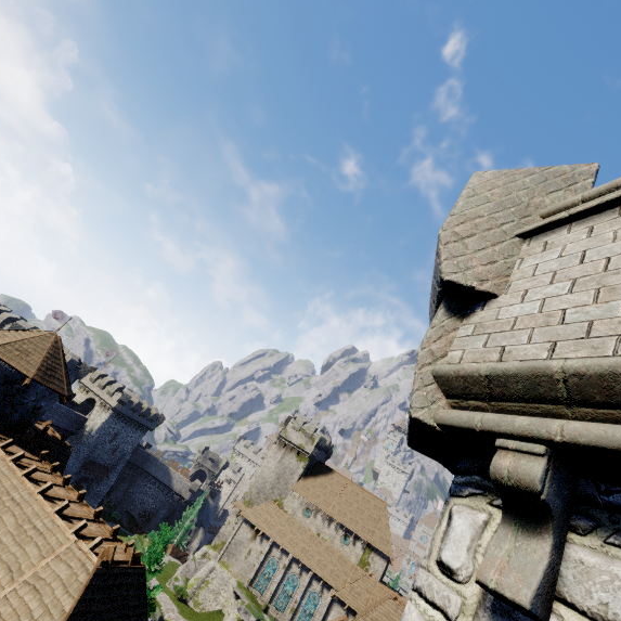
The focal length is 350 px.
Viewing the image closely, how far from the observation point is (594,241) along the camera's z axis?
8.97ft

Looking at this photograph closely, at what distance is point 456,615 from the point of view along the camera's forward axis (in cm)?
217

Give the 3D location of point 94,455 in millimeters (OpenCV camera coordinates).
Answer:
(-33473, 22595, 54275)

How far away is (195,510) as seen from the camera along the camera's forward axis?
60325 millimetres

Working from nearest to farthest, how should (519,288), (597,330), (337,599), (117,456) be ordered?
(597,330)
(519,288)
(337,599)
(117,456)

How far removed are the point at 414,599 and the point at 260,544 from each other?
5011cm

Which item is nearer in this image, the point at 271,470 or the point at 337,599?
the point at 337,599

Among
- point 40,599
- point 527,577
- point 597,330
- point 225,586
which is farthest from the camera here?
point 225,586

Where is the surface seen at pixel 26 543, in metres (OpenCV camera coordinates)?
(-10.00, 8.22, 12.34)

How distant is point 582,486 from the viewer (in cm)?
212

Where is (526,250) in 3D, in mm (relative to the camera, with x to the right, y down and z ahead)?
(2082, -574, 3322)

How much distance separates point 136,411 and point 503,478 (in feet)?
211

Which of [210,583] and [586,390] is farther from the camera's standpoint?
[210,583]

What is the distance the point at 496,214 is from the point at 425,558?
11.0 feet

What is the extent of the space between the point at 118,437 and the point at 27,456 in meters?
45.8

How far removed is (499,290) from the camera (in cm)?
317

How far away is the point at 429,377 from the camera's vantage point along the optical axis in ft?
10.1

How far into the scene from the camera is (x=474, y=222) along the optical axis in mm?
3721

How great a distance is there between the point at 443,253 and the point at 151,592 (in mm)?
22148

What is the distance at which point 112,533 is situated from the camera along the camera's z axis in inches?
581

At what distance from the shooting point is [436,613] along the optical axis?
2261mm

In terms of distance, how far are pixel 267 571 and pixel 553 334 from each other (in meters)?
51.1

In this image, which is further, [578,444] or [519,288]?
[519,288]
